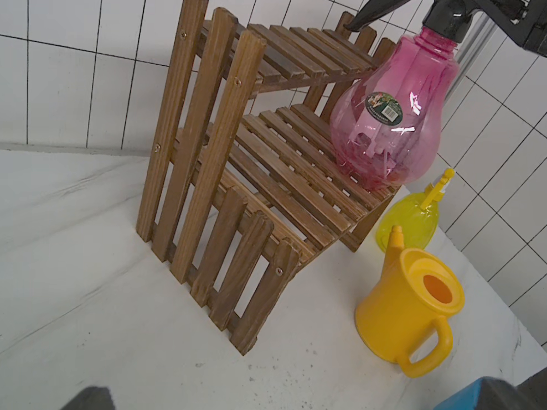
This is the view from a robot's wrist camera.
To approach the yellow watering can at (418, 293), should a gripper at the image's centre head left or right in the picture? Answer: Right
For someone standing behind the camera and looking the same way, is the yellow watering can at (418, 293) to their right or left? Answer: Right
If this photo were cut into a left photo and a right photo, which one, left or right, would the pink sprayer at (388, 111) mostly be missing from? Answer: Left
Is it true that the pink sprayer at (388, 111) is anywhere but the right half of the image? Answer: No
